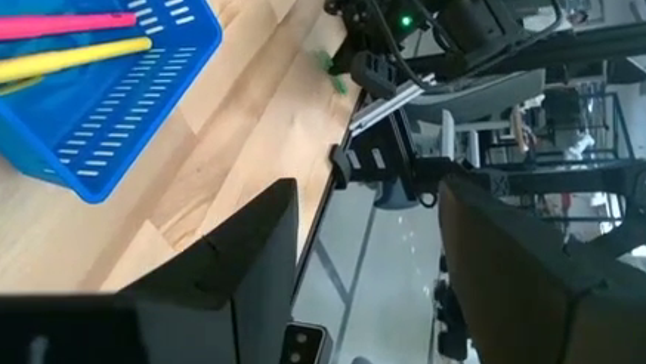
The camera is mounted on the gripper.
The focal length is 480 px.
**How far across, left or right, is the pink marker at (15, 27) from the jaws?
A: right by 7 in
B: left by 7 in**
B: left by 7 in

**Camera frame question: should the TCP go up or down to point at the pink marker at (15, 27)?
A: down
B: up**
B: up

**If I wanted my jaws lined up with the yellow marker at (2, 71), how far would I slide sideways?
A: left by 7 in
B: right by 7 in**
A: left by 7 in

